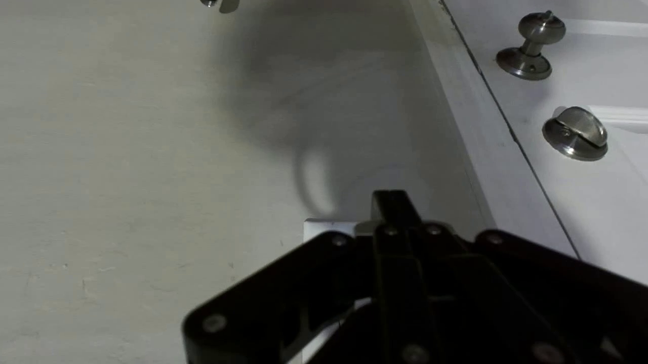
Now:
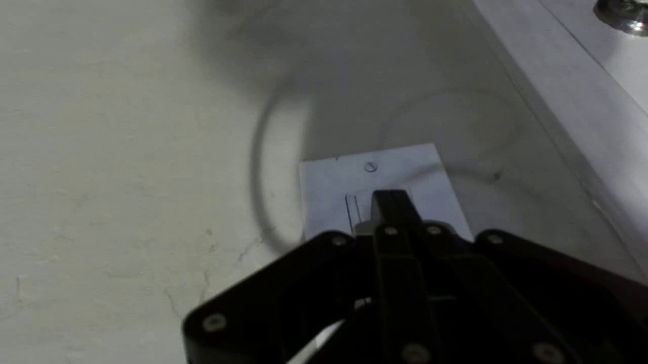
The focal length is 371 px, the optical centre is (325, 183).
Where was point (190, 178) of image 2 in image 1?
[220, 220]
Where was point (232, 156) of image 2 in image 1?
[253, 206]
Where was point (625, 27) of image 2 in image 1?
[561, 149]
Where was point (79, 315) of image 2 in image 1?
[131, 315]
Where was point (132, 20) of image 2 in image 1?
[179, 71]
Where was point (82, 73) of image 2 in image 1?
[136, 113]
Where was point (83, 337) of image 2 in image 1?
[133, 332]
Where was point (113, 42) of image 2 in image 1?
[162, 88]
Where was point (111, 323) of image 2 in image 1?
[155, 324]
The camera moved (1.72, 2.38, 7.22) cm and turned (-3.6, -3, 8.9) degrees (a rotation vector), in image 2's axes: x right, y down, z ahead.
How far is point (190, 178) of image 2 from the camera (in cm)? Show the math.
Same point in image 1: (220, 220)
Lens distortion: small
Without the rotation = (220, 220) rotated by (3.6, 3, -8.9) degrees = (246, 210)
Shift in x = 246 - 190 = 56 px
Pixels from centre = 246 - 325 = -79 px
Depth = (focal length * move right - pixels from centre * move ahead) / shift = (371 * 1.72 - (-79) * 7.22) / 56 = (638.12 - (-570.38)) / 56 = 1208.5 / 56 = 21.6 cm
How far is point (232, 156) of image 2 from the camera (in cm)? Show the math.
Same point in image 1: (253, 206)
Lens distortion: small
Without the rotation = (253, 206) rotated by (3.6, 3, -8.9) degrees = (276, 192)
Shift in x = 276 - 232 = 44 px
Pixels from centre = 276 - 325 = -49 px
Depth = (focal length * move right - pixels from centre * move ahead) / shift = (371 * 1.72 - (-49) * 7.22) / 44 = (638.12 - (-353.78)) / 44 = 991.9 / 44 = 22.5 cm
